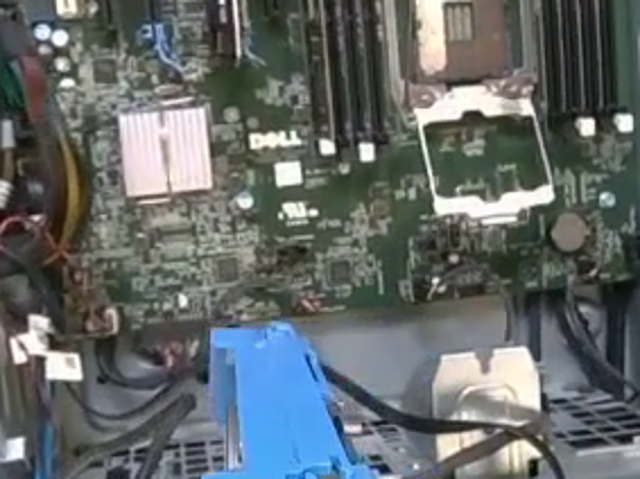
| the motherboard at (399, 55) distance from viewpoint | 47.8 centimetres. |
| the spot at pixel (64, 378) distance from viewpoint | 41.4 centimetres. |
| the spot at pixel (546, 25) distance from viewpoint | 48.9 centimetres. |
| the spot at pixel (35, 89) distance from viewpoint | 37.8 centimetres. |
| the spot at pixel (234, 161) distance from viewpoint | 47.0 centimetres. |
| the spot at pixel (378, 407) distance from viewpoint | 46.3 centimetres. |
